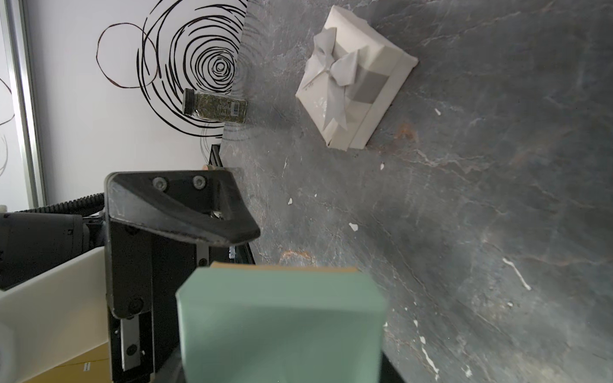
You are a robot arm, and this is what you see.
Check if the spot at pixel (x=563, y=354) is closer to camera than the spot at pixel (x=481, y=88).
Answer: yes
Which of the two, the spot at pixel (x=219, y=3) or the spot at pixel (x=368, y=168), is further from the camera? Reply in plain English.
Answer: The spot at pixel (x=219, y=3) is farther.
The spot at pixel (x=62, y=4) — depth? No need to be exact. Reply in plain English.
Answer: Its depth is about 47cm.
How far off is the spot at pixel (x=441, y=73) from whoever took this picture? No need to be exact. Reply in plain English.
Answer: Maybe 19cm.
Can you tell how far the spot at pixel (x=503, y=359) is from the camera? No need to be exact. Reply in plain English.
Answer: It's about 15cm away.
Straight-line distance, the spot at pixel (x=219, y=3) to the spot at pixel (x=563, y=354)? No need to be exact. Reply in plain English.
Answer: I'd say 67cm.
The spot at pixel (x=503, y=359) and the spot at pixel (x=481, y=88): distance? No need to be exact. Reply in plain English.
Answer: About 13cm.
